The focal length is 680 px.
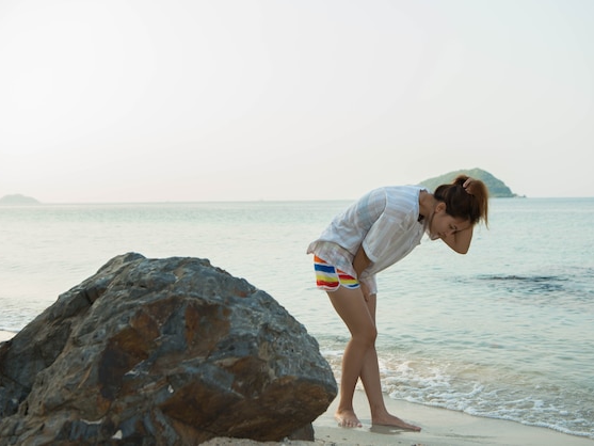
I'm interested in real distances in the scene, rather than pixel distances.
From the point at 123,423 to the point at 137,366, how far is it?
239mm

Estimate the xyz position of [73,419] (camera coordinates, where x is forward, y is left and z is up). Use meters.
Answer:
(2.80, 0.92, -0.80)

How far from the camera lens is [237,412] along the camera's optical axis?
306cm

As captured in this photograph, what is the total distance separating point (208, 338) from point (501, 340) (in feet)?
19.0

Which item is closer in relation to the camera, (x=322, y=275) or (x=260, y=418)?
(x=260, y=418)

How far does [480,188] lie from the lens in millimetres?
4194

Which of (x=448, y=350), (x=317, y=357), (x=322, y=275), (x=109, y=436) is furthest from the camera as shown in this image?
(x=448, y=350)

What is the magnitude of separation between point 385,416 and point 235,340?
1964 millimetres

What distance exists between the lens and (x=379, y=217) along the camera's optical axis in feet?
13.6

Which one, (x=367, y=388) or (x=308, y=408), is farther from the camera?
(x=367, y=388)

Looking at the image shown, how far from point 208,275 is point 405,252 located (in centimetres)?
158

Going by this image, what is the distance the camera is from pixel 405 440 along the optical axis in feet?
13.7

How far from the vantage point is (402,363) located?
6.88 metres

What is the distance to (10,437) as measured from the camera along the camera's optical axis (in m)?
2.87

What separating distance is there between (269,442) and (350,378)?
134 cm

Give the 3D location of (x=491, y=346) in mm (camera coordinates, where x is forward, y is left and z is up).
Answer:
(7716, -2200, -1396)

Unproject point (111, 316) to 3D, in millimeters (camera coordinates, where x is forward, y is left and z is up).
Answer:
(3054, 828, -417)

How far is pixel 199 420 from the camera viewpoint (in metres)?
3.02

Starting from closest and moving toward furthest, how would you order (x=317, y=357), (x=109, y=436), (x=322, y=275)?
(x=109, y=436)
(x=317, y=357)
(x=322, y=275)

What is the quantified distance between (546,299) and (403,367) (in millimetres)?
5673

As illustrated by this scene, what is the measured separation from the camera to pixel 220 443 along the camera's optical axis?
3.10 metres

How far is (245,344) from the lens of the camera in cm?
302

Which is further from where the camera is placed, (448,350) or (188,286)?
(448,350)
